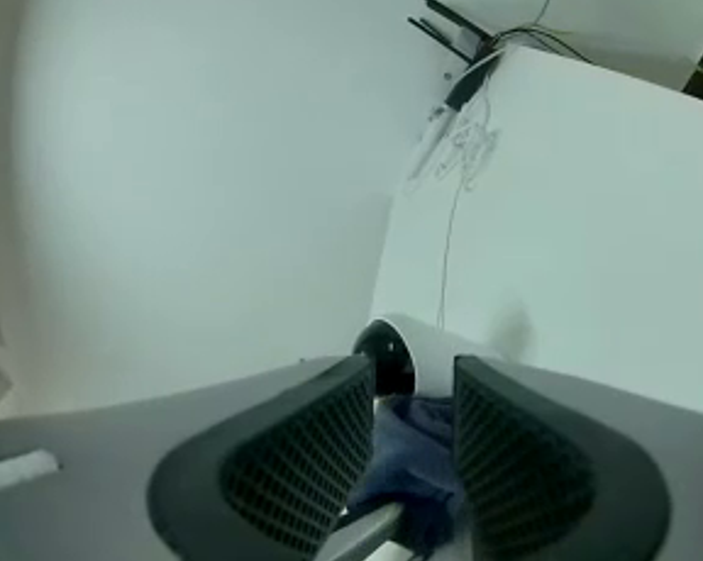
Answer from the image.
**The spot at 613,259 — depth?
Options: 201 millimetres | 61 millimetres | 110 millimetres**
201 millimetres

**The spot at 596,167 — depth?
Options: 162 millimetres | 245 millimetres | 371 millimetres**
245 millimetres

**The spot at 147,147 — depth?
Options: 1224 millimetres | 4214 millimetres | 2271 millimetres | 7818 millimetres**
1224 millimetres

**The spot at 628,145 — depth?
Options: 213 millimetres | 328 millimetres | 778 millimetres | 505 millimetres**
213 millimetres

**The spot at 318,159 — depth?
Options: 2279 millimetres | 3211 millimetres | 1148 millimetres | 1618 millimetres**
1148 millimetres

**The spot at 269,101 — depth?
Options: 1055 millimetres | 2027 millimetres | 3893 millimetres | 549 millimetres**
1055 millimetres

